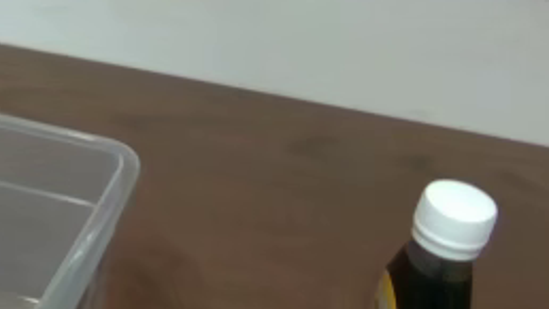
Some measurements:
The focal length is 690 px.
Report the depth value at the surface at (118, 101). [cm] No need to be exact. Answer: The depth is 57cm.
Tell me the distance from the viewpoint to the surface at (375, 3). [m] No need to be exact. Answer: The camera is 0.57m from the surface at (375, 3).
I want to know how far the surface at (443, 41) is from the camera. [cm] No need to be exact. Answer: That's 59cm.
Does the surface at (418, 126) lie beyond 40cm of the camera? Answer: yes
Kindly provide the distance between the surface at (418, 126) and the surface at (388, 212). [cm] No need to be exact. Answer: Close to 15cm.
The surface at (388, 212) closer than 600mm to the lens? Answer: yes
